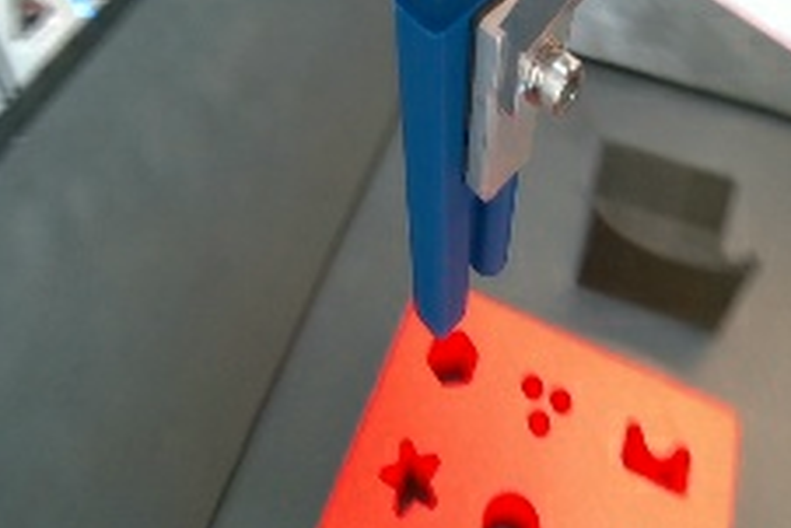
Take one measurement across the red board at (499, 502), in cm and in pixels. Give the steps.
Real size ≈ 24.3 cm
Opposite edges: (337, 488), (731, 522)
Size in pixels = √((731 - 337)² + (522 - 488)²) = 395 px
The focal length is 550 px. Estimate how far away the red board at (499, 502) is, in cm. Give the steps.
Depth = focal length × real size / size in pixels = 550 × 24.3 / 395 = 33.8 cm
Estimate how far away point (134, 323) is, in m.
0.364
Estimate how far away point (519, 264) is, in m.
0.485
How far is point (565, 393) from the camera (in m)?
0.375
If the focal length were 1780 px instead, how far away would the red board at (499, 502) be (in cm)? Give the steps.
Depth = focal length × real size / size in pixels = 1780 × 24.3 / 395 = 109.5 cm
